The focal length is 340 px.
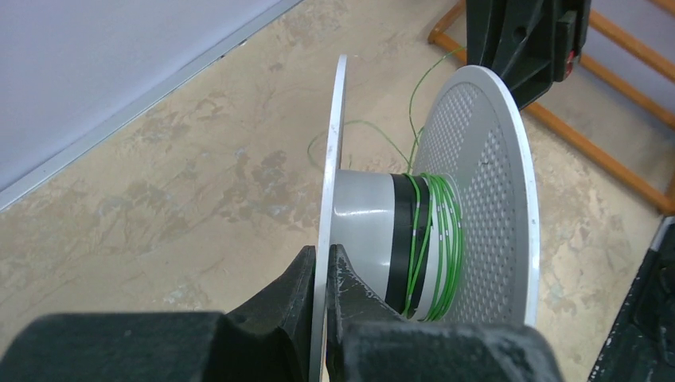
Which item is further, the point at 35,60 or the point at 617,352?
the point at 617,352

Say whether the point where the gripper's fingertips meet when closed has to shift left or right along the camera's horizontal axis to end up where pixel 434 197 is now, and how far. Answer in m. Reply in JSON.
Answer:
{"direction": "right", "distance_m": 0.053}

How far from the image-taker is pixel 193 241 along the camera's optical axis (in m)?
0.439

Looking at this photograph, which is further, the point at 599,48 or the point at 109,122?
the point at 599,48

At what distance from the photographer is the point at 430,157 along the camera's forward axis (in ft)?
0.670

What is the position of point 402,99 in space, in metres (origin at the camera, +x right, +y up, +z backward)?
(0.098, 0.155, -0.563)

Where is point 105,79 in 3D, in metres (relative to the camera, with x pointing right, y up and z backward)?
(-0.319, 0.155, -0.454)

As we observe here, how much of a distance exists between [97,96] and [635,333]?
2.688 feet

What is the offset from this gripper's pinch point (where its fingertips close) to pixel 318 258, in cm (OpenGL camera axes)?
(0.0, 0.5, 4.2)

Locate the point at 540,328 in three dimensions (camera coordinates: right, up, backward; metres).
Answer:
(0.272, -0.184, -0.466)

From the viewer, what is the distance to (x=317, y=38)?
0.580 m

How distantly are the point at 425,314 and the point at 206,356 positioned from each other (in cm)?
15.0

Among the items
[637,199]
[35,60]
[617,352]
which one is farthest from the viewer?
[637,199]

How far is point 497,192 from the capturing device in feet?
0.427

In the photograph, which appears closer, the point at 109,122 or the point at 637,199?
the point at 109,122

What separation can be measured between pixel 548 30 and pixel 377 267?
0.193m

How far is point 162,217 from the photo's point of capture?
444 mm

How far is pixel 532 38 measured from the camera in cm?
23.0

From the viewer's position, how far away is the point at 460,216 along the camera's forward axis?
0.160 metres

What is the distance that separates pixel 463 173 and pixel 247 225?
1.155ft

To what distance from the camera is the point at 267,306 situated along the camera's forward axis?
8.1 centimetres

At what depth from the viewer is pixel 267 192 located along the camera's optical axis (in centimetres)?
47.6

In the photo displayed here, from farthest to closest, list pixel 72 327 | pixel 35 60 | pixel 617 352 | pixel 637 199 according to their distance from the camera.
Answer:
1. pixel 637 199
2. pixel 617 352
3. pixel 35 60
4. pixel 72 327

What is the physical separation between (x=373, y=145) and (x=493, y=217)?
0.404 meters

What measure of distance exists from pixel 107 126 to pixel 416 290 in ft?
1.670

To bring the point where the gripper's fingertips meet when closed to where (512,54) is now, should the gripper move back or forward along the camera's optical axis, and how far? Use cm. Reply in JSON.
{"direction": "forward", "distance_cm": 7.1}

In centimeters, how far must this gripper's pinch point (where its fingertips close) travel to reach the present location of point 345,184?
3.8
